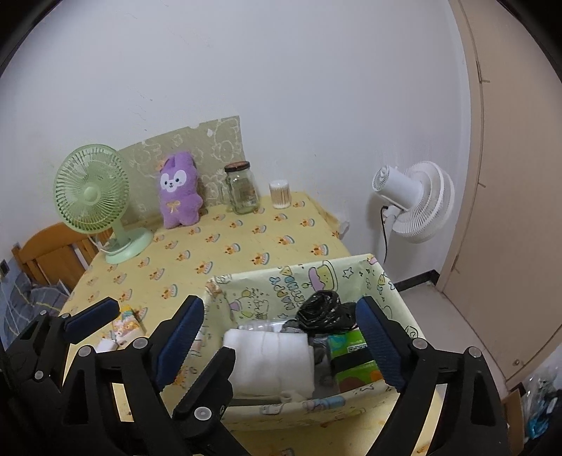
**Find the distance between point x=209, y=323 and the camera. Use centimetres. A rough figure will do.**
The depth is 19 cm.

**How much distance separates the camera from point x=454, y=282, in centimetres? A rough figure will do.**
About 95 cm.

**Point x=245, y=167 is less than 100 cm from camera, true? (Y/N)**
Y.

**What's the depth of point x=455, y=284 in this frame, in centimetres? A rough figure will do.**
Around 95 cm.

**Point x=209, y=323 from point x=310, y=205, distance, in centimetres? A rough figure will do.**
Close to 48 cm.

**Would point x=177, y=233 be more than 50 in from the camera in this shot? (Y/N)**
N.

